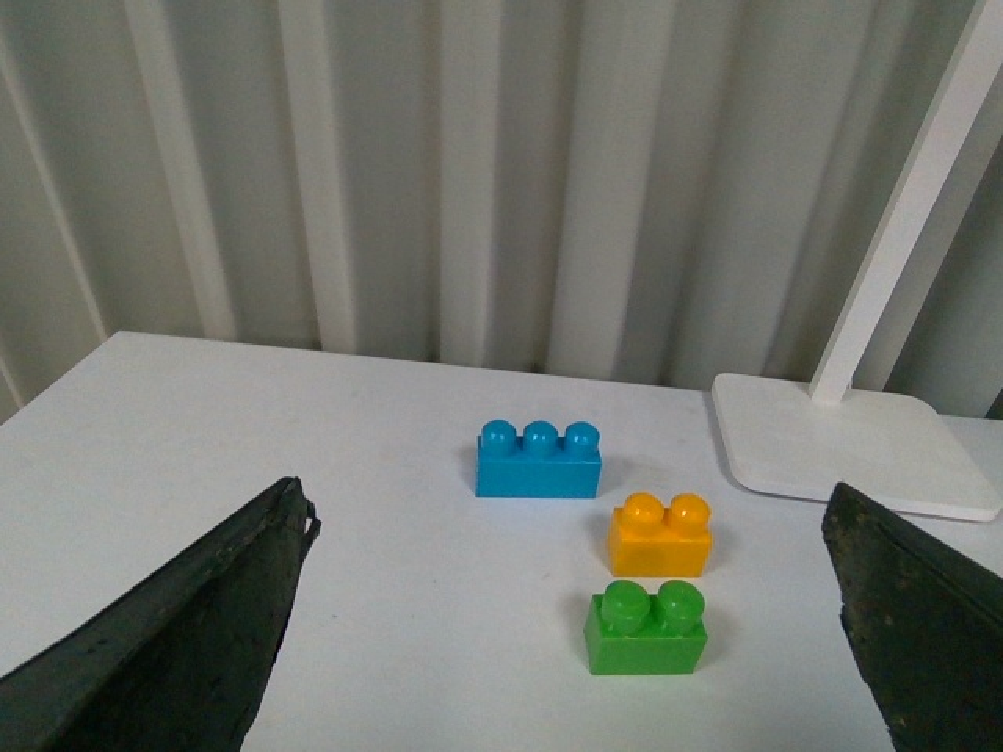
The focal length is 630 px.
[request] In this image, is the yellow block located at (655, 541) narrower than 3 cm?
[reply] no
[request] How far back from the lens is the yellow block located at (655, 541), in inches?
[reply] about 16.6 in
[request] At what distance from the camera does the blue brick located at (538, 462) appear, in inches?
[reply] about 19.0 in
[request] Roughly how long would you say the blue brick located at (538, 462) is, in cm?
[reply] about 9.5 cm
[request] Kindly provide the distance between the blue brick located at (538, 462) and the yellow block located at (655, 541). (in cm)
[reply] about 10.7 cm
